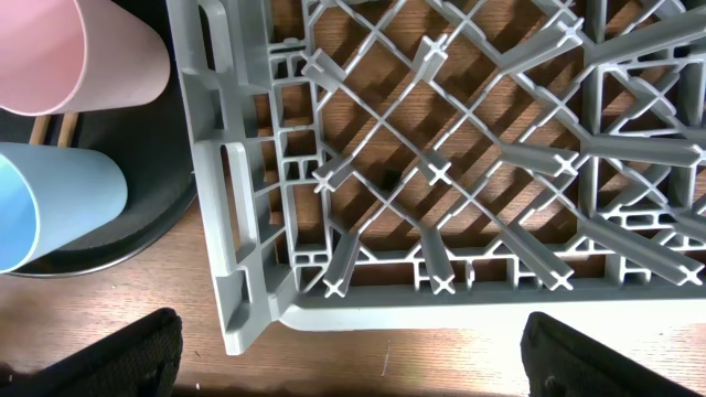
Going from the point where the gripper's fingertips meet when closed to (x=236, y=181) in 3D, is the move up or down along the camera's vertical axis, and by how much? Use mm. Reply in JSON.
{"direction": "up", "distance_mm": 44}

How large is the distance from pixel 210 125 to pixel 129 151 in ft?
0.476

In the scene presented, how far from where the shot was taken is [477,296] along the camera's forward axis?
24.2cm

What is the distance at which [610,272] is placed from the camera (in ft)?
0.786

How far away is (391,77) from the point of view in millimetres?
240

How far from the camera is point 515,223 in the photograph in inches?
9.21

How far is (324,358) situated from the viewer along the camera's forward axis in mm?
292

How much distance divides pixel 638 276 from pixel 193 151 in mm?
279

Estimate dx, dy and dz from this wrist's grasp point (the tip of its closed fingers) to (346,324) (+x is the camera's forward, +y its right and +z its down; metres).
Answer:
(0.153, -0.002, 0.054)

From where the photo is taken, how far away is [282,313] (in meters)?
0.231

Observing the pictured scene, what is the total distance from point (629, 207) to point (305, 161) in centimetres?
21.0

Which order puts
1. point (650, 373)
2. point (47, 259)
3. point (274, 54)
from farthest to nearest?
point (47, 259) → point (274, 54) → point (650, 373)

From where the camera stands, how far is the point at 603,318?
0.229 meters

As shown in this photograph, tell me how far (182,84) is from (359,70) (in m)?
0.122

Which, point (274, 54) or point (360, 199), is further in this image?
point (360, 199)

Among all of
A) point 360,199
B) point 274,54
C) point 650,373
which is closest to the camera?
point 650,373

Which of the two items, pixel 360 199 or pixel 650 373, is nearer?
pixel 650 373

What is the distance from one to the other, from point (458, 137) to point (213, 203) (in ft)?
0.538

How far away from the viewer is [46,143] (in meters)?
0.278

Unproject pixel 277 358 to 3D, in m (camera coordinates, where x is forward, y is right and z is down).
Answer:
(0.298, -0.060, 0.135)

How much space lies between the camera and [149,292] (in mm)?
302

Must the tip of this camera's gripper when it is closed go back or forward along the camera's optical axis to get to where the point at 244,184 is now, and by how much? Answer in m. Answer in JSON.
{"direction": "forward", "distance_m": 0.107}

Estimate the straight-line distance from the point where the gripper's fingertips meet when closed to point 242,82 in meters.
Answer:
0.152

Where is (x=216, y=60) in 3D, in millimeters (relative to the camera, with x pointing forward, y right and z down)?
(188, -70, -72)

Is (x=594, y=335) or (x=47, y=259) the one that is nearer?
(x=594, y=335)

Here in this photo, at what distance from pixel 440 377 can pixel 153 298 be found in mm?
246

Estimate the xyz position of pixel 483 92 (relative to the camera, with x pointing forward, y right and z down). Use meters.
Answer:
(0.226, 0.085, -0.067)
